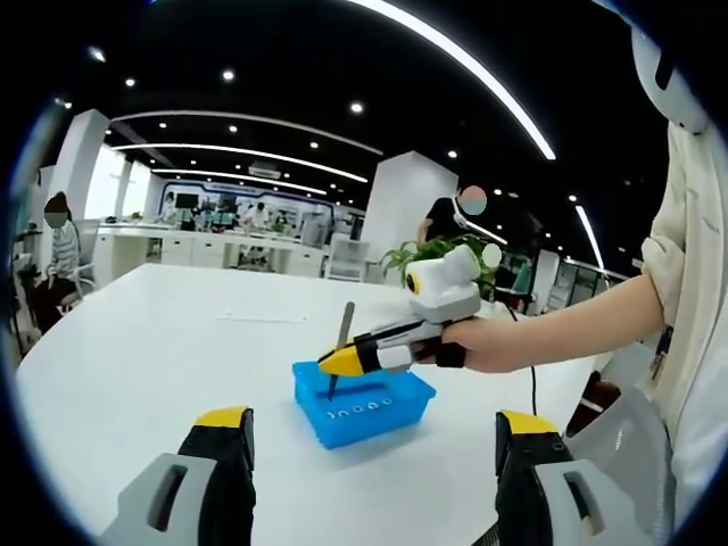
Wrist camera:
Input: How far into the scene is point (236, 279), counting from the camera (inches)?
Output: 32.4 in
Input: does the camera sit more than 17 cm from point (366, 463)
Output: Yes
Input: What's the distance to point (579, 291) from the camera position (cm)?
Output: 394.4 cm
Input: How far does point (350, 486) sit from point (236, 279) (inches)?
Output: 34.1 in
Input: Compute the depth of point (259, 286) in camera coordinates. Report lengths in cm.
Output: 81.5 cm
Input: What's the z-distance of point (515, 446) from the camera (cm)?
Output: 6.8 cm
